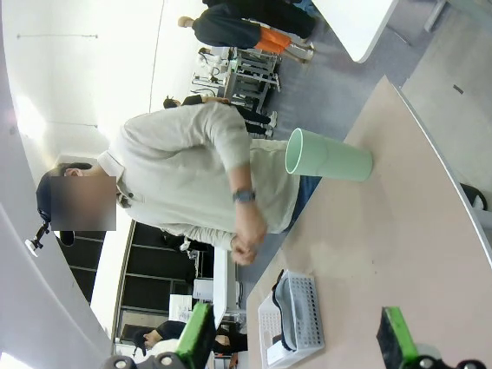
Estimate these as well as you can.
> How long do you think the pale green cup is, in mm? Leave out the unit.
172
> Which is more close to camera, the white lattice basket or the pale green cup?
pale green cup
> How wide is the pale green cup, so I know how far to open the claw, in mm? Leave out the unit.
72
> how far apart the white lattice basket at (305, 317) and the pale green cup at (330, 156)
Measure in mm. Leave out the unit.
377
